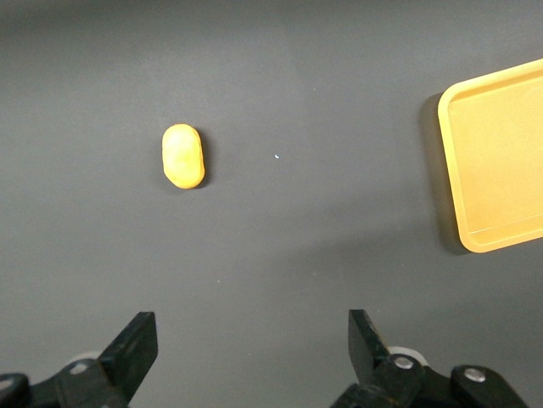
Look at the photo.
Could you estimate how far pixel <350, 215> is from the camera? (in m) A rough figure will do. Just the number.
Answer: 0.53
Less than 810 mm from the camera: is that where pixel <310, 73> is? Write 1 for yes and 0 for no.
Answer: 1
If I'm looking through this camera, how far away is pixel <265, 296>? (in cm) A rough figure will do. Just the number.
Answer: 55
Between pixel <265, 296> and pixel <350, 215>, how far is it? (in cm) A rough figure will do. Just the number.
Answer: 20
